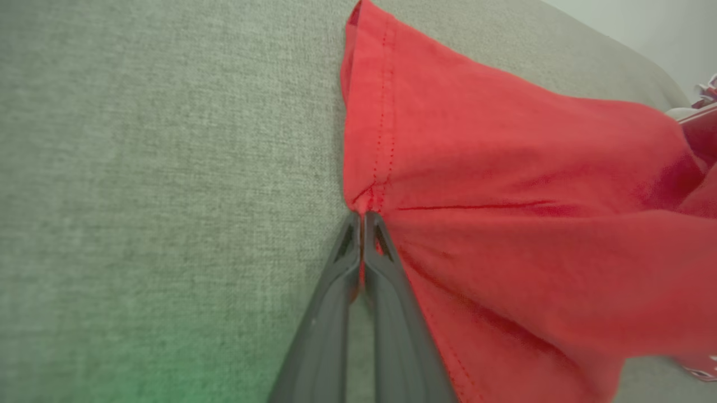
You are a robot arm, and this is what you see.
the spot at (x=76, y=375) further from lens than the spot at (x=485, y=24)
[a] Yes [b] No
[b] No
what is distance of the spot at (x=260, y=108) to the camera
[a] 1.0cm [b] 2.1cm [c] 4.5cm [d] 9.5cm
[d] 9.5cm
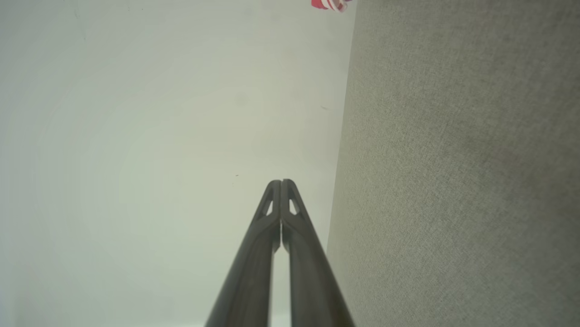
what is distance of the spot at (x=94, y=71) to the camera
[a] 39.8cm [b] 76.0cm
[a] 39.8cm
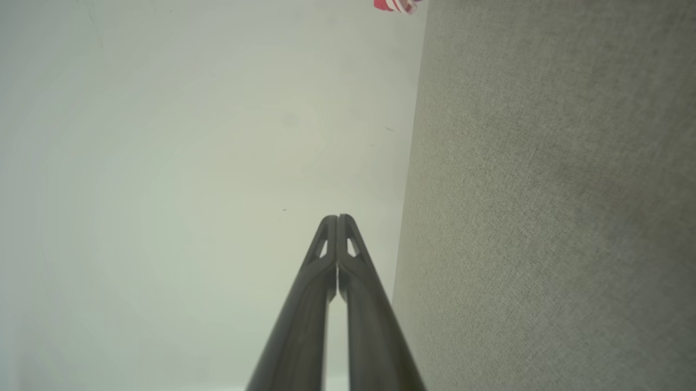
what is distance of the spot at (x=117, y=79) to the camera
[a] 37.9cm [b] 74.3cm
[a] 37.9cm
